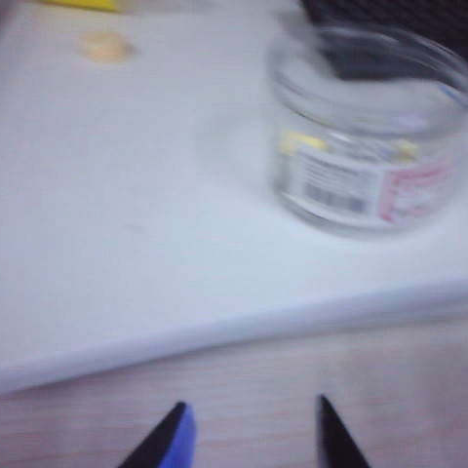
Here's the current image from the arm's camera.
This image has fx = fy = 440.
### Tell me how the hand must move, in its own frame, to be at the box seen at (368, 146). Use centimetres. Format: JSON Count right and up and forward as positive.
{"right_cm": 3.8, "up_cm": 2.1, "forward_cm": 11.8}

